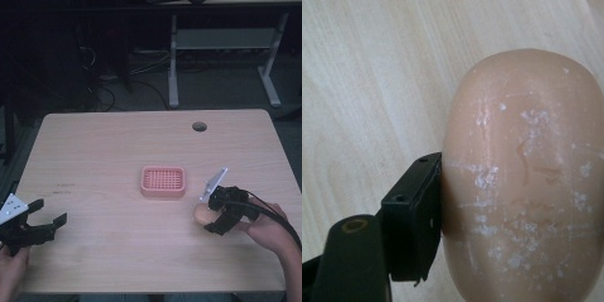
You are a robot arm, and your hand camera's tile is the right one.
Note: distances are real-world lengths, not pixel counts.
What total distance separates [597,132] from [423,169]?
0.052 m

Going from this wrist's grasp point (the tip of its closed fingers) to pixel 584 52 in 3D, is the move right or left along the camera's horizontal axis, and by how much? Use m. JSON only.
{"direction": "right", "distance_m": 0.045}

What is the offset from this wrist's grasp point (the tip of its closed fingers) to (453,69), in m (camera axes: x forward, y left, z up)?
(0.039, 0.026, 0.050)

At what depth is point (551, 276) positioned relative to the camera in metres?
0.069

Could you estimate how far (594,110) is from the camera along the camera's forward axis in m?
0.073

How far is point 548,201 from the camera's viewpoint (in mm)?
69

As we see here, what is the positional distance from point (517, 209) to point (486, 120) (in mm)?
25

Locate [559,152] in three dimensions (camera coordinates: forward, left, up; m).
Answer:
(0.069, -0.028, -0.001)

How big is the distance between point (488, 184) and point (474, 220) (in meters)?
0.011

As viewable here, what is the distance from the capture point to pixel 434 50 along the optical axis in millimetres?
150

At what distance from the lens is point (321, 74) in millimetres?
156

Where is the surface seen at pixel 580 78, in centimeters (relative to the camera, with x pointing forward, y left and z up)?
(7.4, -3.7, 2.1)

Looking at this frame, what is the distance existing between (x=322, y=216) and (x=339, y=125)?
0.048 meters

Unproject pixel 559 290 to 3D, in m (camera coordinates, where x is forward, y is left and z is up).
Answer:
(0.070, -0.028, -0.037)

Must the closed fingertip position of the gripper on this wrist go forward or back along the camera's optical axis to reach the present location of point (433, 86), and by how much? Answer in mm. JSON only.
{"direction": "forward", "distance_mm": 40}

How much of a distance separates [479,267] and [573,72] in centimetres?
6.1

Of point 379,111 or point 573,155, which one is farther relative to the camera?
point 379,111

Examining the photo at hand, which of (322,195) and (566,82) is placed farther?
(322,195)

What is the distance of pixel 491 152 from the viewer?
7.2 centimetres

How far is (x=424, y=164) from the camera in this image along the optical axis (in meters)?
0.087

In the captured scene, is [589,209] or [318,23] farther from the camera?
[318,23]

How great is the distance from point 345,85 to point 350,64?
11 millimetres

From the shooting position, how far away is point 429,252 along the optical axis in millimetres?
78

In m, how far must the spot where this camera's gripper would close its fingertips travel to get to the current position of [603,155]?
0.040

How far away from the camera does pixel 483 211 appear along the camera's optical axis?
0.073 metres
